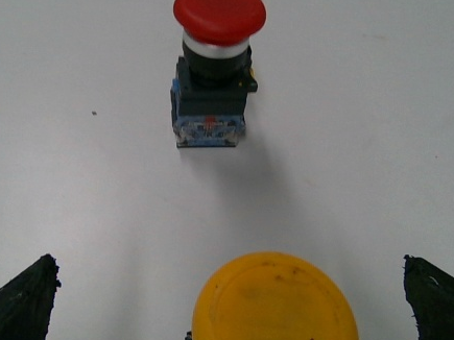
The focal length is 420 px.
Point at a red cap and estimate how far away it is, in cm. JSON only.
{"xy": [220, 14], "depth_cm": 16.0}
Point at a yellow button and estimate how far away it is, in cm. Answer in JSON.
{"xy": [276, 333], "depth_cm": 9.0}
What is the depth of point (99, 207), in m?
0.192
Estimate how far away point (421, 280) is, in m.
0.094
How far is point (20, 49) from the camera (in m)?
0.253
